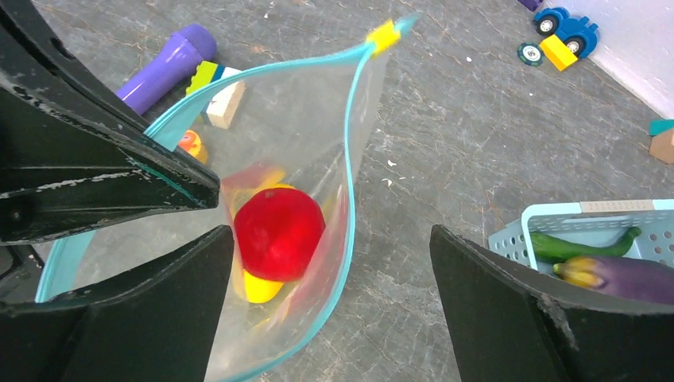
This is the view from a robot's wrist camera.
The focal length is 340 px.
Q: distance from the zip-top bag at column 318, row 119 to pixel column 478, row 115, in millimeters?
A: 212 millimeters
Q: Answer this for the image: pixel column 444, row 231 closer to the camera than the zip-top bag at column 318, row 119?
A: yes
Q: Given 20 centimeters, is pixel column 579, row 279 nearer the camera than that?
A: no
